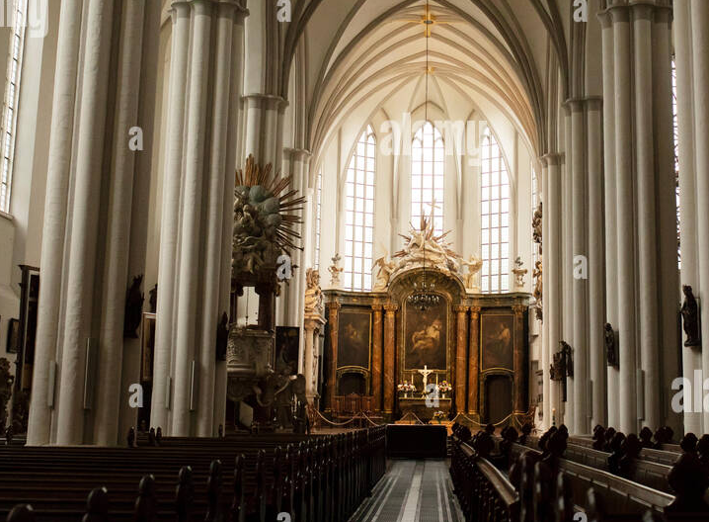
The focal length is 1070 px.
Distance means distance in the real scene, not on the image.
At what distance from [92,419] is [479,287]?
87.5ft

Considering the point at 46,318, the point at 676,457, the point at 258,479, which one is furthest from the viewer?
the point at 46,318

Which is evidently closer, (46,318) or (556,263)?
(46,318)

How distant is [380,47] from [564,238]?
10.6m

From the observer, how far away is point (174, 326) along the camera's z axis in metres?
14.3

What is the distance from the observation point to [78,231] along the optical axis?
33.0 ft

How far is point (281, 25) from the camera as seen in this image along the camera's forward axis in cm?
2131

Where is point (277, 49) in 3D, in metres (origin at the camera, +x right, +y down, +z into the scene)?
(-1.55, -4.27, 21.49)

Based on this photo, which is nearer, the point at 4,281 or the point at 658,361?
the point at 658,361

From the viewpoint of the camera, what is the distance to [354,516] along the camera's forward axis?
12.0m

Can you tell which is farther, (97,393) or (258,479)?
(97,393)

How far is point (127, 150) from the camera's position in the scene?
1030 cm

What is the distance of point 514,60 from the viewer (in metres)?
25.9

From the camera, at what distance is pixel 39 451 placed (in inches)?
344

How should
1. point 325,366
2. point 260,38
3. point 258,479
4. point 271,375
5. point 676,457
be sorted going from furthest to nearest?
point 325,366
point 260,38
point 271,375
point 676,457
point 258,479

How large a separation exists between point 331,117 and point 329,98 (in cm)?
155

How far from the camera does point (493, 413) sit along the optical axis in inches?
1351

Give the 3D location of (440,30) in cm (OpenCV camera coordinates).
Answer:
(250, -670, 3053)

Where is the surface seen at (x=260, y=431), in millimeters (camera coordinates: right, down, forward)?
(-1520, 2762, 17775)

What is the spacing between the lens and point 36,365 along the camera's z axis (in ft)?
32.8

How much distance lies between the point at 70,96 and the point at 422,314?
25.5m

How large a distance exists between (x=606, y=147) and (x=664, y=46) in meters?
1.68

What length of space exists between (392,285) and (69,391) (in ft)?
83.9
